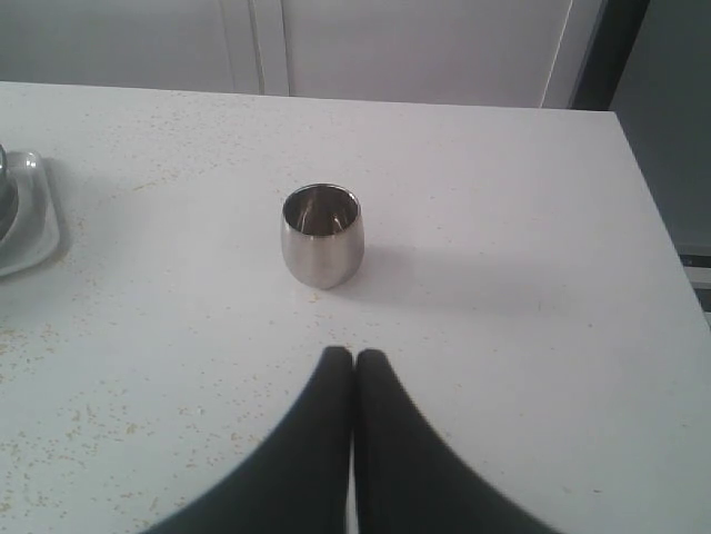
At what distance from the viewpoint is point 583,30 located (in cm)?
107.8

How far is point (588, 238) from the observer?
54.4cm

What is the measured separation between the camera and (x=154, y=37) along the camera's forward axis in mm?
1144

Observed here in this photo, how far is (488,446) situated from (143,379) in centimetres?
27.3

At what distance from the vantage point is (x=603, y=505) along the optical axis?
0.37 metres

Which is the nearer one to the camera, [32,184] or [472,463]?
[472,463]

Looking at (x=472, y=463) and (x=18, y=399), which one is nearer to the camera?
(x=472, y=463)

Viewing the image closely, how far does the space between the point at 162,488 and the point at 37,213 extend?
0.34 metres

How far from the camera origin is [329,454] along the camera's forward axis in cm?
7.6

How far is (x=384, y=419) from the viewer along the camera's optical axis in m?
0.09

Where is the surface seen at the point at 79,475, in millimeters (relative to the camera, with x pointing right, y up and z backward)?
(-195, -163, -392)

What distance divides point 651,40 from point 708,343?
73.8 cm

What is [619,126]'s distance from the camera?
2.211 feet

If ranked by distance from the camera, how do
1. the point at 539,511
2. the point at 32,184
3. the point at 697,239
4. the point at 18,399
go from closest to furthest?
1. the point at 539,511
2. the point at 18,399
3. the point at 32,184
4. the point at 697,239

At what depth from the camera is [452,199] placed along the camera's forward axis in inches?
23.09

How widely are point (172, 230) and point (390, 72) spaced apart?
2.469ft

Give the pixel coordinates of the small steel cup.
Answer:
(321, 236)

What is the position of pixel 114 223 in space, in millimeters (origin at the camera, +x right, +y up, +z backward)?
(-247, 23, -568)
